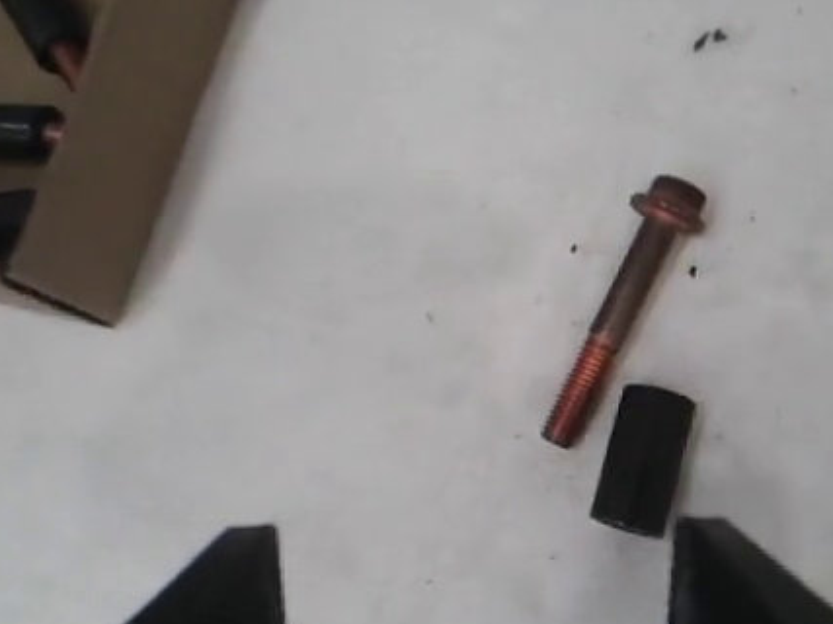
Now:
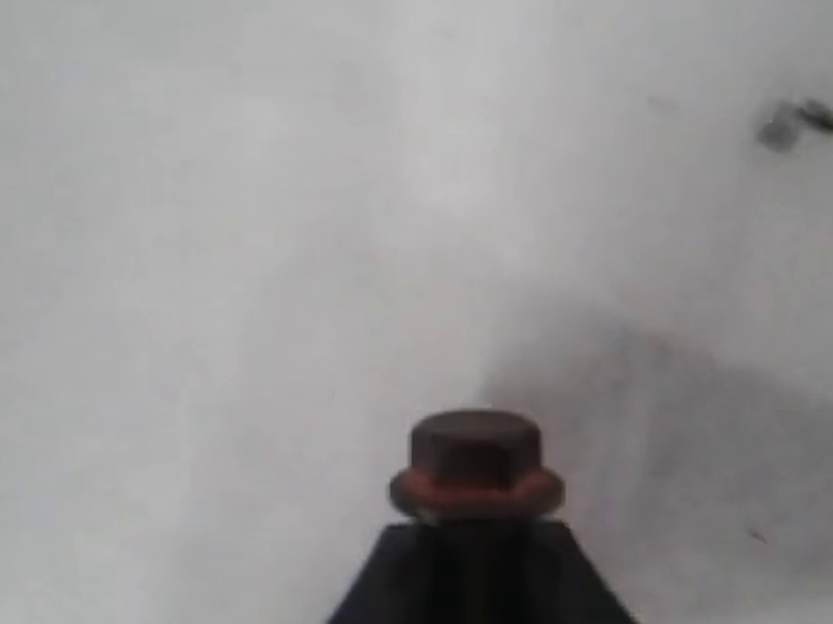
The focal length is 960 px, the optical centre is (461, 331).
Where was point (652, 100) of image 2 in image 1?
[653, 32]
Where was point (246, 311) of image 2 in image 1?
[450, 122]
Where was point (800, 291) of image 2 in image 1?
[717, 114]
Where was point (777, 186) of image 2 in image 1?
[709, 68]
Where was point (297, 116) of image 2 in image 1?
[489, 37]
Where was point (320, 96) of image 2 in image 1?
[501, 29]
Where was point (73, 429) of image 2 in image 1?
[354, 176]
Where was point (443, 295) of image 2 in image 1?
[546, 115]
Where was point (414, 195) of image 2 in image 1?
[538, 71]
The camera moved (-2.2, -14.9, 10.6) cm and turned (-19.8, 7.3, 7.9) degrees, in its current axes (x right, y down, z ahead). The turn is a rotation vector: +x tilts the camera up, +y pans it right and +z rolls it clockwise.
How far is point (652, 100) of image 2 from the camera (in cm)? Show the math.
Match in image 1: (653, 32)
Lens distortion: small
Corrected for the turn = (653, 32) rotated by (19.8, -7.3, -7.9) degrees = (477, -406)
Shift in y = -406 - 100 = -506 px
Pixels from centre = -406 - 331 = -737 px
Depth = (focal length * move down - pixels from centre * move ahead) / shift = (960 * (-14.9) - (-737) * 10.6) / (-506) = (-14304 - (-7812.2)) / (-506) = -6491.8 / (-506) = 12.8 cm
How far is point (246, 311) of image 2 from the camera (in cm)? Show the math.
Match in image 1: (450, 122)
Lens distortion: small
Corrected for the turn = (450, 122) rotated by (19.8, -7.3, -7.9) degrees = (255, -262)
Shift in y = -262 - 311 = -573 px
Pixels from centre = -262 - 331 = -593 px
Depth = (focal length * move down - pixels from centre * move ahead) / shift = (960 * (-14.9) - (-593) * 10.6) / (-573) = (-14304 - (-6285.8)) / (-573) = -8018.2 / (-573) = 14.0 cm
